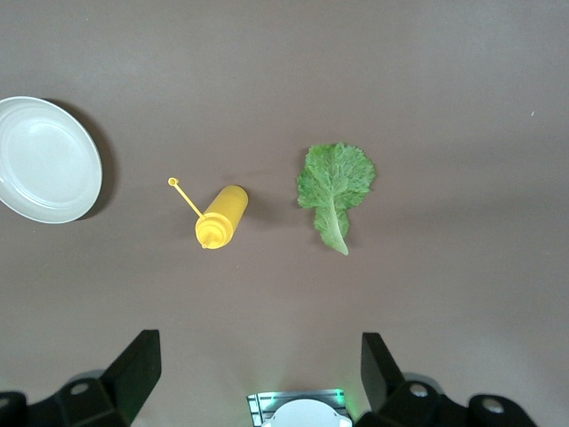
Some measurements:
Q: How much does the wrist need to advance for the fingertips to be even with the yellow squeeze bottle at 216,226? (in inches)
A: 10.0 in
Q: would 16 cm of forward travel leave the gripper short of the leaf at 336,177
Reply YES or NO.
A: YES
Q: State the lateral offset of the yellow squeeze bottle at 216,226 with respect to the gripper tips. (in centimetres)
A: left 7.1 cm
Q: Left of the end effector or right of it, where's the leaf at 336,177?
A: right
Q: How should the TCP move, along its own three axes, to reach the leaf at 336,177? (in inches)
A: right 3.5 in, up 2.9 in and forward 14.4 in
